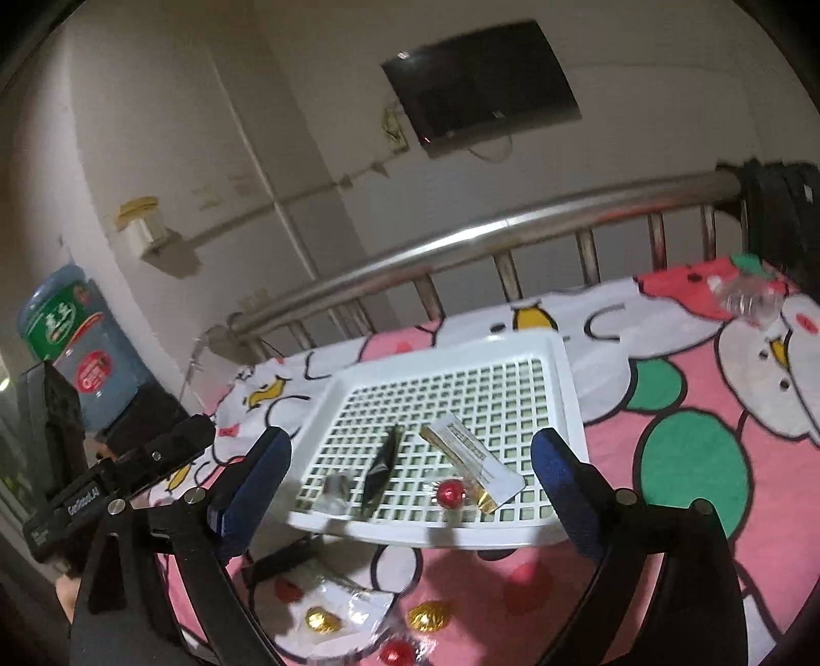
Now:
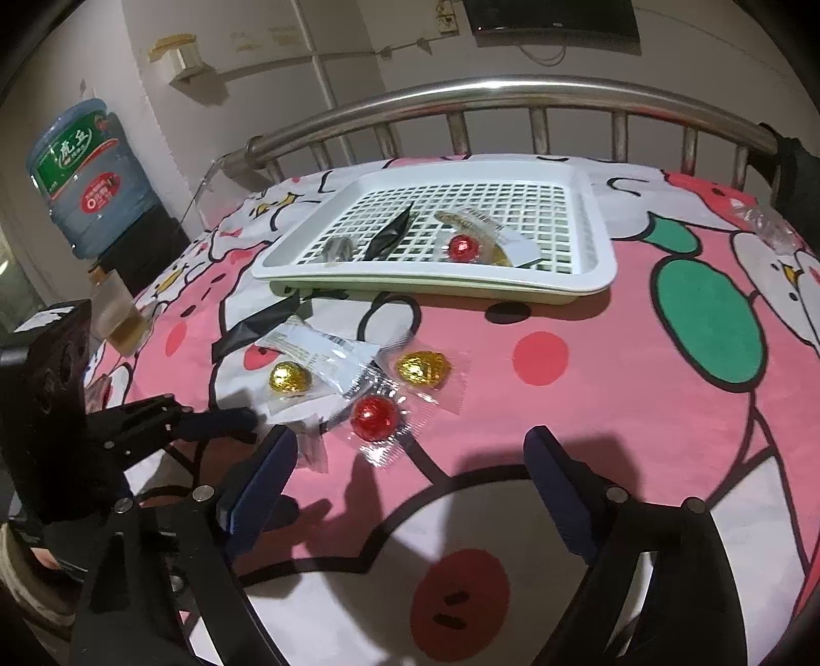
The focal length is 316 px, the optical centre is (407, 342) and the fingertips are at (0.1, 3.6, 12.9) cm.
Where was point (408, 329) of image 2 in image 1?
[413, 574]
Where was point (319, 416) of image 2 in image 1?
[354, 647]
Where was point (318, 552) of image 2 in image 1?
out of view
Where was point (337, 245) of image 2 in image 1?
[335, 483]
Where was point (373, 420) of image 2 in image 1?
[397, 660]
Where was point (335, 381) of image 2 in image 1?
[360, 622]
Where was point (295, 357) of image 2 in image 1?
[323, 604]
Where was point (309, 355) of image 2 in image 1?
[335, 605]
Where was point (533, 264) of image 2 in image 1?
[517, 495]
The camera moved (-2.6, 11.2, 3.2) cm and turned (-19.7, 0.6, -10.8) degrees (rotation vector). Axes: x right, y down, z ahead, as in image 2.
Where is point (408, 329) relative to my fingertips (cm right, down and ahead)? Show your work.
Same point in image 1: (413, 574)
Lens distortion: too large to triangulate
Depth by eye ≈ 22.0 cm
Right of the camera = (x - centre x) · depth / focal length = (408 - 407) · 22.0 / 316 = 0.1 cm
Down from the camera = (y - centre y) · depth / focal length = (329 - 342) · 22.0 / 316 = -0.9 cm
Offset = (right, down, depth) - fingertips = (0.1, -0.9, 22.0) - (0.1, 3.6, 12.9) = (0.0, -4.5, 9.1) cm
Would the fingertips close on that exact spot? no
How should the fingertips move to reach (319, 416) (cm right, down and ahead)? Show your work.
Same point in image 1: (354, 647)
Lens distortion: too large to triangulate
Depth by eye ≈ 18.8 cm
Right of the camera ≈ -5.5 cm
Down from the camera ≈ 4.6 cm
Offset = (right, down, depth) - fingertips = (-5.5, 4.6, 18.8) - (0.1, 3.6, 12.9) = (-5.6, 1.0, 5.9) cm
Would the fingertips close on that exact spot? no
